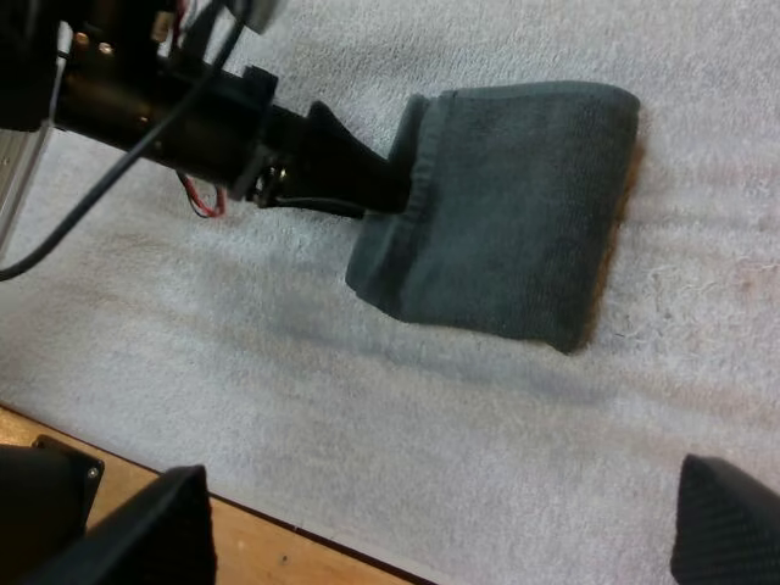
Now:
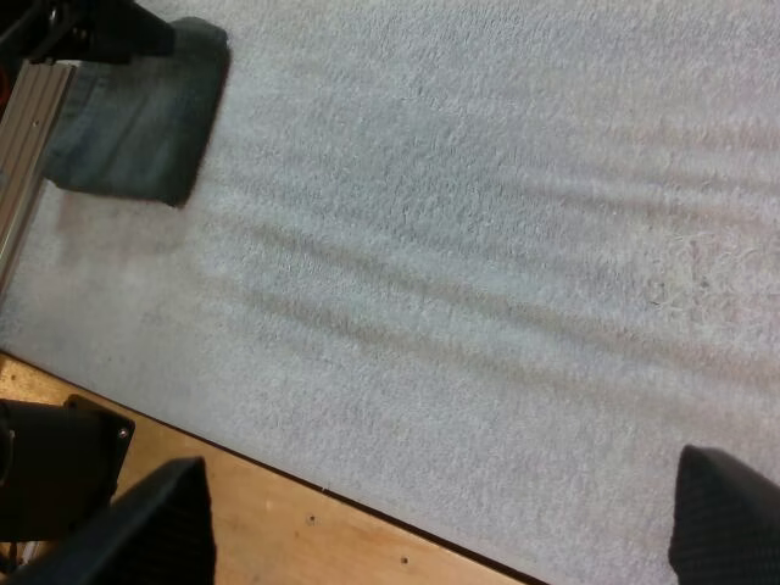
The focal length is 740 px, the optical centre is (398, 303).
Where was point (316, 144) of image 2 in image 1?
hidden
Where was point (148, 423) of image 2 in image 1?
[118, 463]
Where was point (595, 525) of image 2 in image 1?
[567, 559]
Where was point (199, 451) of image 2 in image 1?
hidden
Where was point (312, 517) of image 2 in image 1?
[285, 557]
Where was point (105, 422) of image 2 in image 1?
[74, 462]
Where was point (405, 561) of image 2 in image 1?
out of view
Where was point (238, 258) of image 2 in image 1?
[209, 295]
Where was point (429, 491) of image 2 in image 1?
[402, 527]
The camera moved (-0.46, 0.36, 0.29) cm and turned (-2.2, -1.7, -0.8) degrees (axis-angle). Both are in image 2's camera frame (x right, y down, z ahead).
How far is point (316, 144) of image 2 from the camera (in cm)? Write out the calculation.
In image 1: hidden, so can't triangulate
Estimated depth: about 52.4 cm
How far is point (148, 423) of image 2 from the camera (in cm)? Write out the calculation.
In image 1: (118, 463)
Lens distortion: small
Corrected for the turn = (118, 463) rotated by (2.2, 1.7, 0.8) degrees = (143, 428)
Shift in x = 143 - 148 = -5 px, too small to triangulate
Estimated depth: about 53.8 cm
